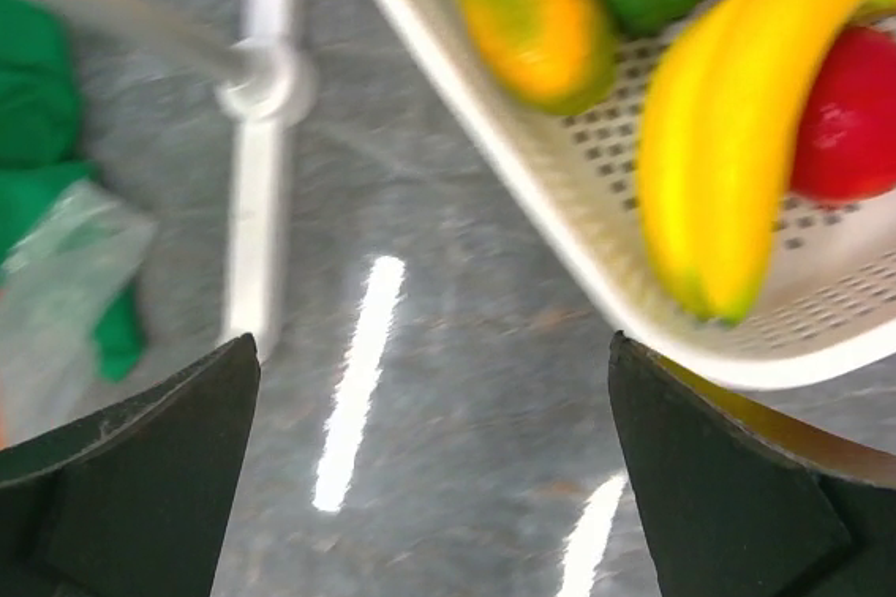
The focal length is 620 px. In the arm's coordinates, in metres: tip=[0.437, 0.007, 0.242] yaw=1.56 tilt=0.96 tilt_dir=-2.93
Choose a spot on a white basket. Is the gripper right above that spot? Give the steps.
White basket: at (858, 278)
Spot straight below the gripper: (549, 327)
Gap right in the image ≈ 0.153 m
Gap up in the image ≈ 0.025 m
Image right, in the arm's axes = (cos(yaw), sin(yaw)) = (cos(1.56), sin(1.56)) = (0.011, 1.000)
Image up, in the arm's axes = (-sin(yaw), cos(yaw)) = (-1.000, 0.011)
Move = gap right × image right + gap up × image up = 0.153 × (0.011, 1.000) + 0.025 × (-1.000, 0.011) = (-0.023, 0.153) m
Target = tip + move = (0.437, 0.007) + (-0.023, 0.153) = (0.414, 0.160) m
Distance to move = √((-0.023)² + 0.153²) = 0.155 m
Lined up (within 0.02 m)? 0.155 ≥ 0.02, so no
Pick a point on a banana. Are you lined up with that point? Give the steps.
Banana: at (732, 84)
Spot straight below the gripper: (549, 327)
Gap right in the image ≈ 0.088 m
Gap up in the image ≈ 0.101 m
Image right, in the arm's axes = (cos(yaw), sin(yaw)) = (cos(1.56), sin(1.56)) = (0.011, 1.000)
Image up, in the arm's axes = (-sin(yaw), cos(yaw)) = (-1.000, 0.011)
Move = gap right × image right + gap up × image up = 0.088 × (0.011, 1.000) + 0.101 × (-1.000, 0.011) = (-0.100, 0.089) m
Target = tip + move = (0.437, 0.007) + (-0.100, 0.089) = (0.337, 0.096) m
Distance to move = √((-0.100)² + 0.089²) = 0.134 m
Lined up (within 0.02 m)? 0.134 ≥ 0.02, so no
